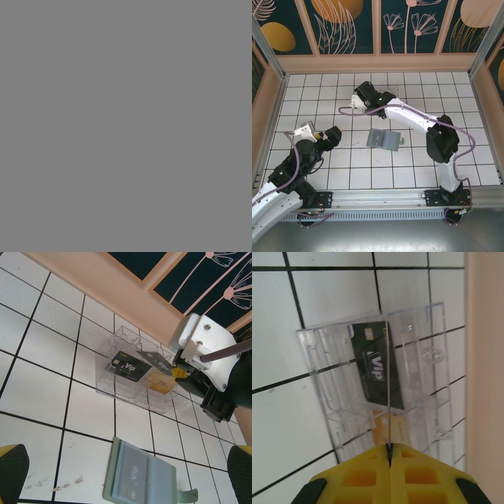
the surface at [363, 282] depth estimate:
9.4 in.
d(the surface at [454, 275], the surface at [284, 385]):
12.3 in.
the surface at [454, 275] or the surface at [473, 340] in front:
The surface at [454, 275].
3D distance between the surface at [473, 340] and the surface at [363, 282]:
10.5 in.
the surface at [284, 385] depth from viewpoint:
8.1 in.
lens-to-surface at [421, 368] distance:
12.9 in.
